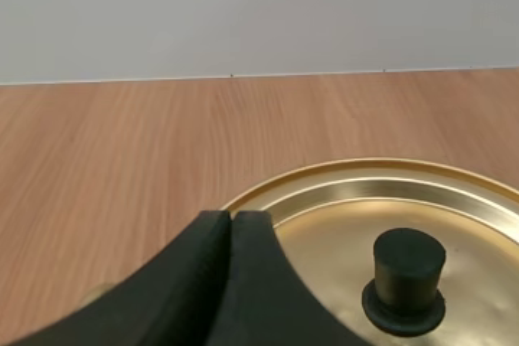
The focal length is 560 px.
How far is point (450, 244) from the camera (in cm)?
22.5
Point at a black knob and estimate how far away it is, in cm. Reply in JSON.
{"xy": [402, 300], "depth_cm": 17.5}
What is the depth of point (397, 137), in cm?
41.9
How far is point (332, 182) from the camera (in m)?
0.251
